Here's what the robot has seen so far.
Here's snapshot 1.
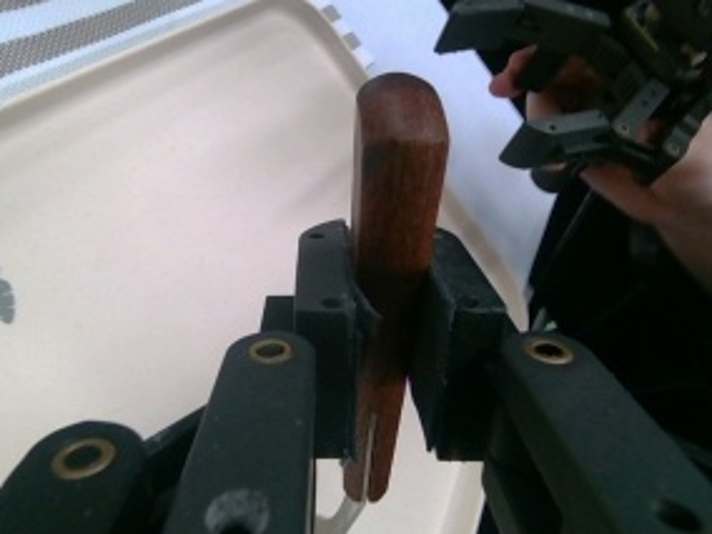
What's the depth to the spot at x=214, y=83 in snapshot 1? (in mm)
261
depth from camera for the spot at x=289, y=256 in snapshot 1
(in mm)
258
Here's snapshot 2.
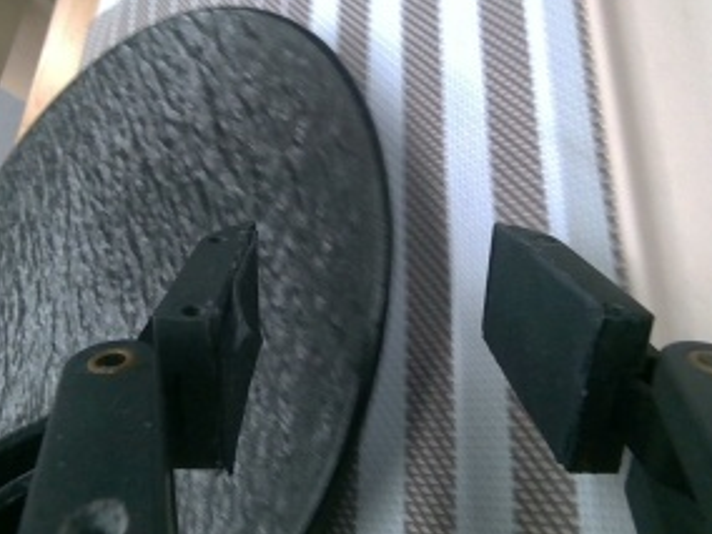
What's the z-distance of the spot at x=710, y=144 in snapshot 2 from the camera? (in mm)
107
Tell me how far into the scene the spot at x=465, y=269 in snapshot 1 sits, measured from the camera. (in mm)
91
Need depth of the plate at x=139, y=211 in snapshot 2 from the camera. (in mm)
185
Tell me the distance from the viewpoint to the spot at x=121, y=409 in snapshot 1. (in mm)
178
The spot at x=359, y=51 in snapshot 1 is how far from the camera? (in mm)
375
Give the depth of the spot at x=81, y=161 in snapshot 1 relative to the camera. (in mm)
198
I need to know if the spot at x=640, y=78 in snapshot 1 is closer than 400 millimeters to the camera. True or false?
True
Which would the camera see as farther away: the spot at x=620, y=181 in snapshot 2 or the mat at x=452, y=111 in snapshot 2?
mat at x=452, y=111 in snapshot 2
